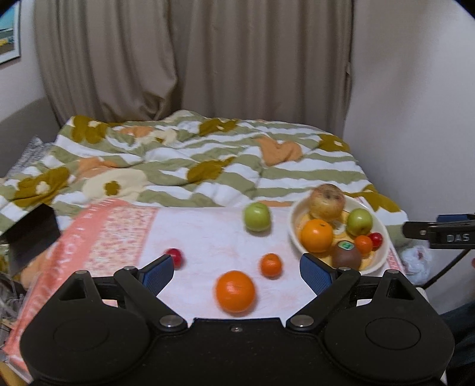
**A point further along the ray from the small red fruit at (376, 237) past the green apple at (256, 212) lies on which side of the green apple, left or right?**
Left.

**Splitting the image down the middle, would the right piece hold more or less of the small red fruit at (376, 237) than the left piece?**
More.

